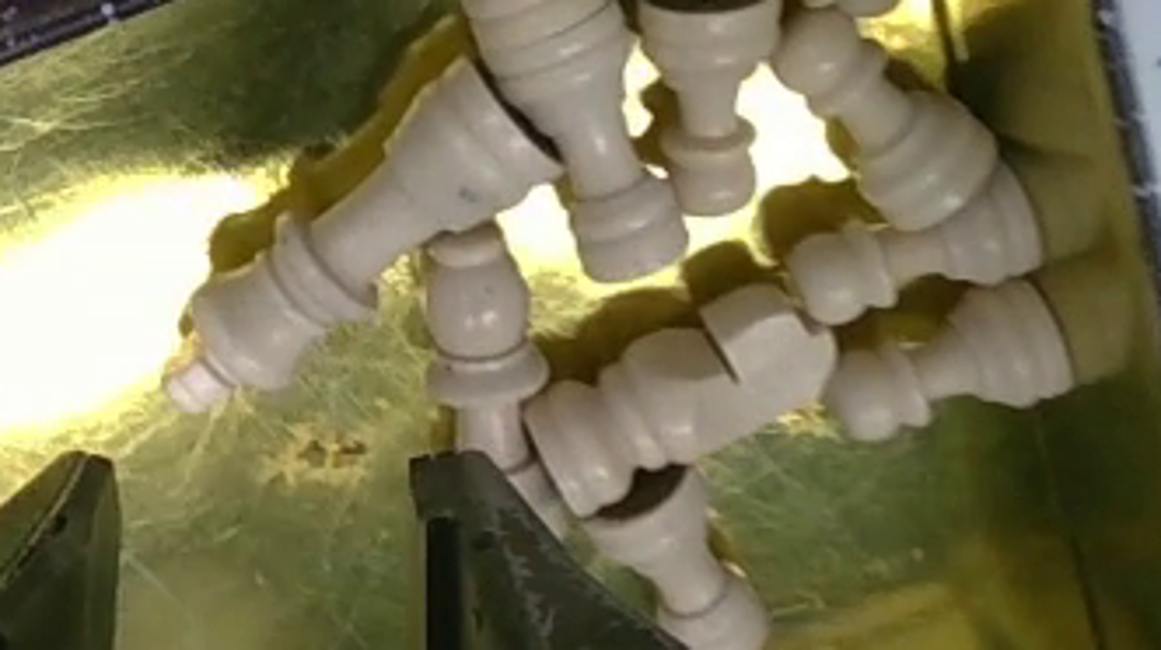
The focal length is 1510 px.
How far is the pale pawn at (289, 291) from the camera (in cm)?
18.2
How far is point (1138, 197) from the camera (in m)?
0.135
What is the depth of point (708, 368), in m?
0.183
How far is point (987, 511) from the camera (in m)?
0.208
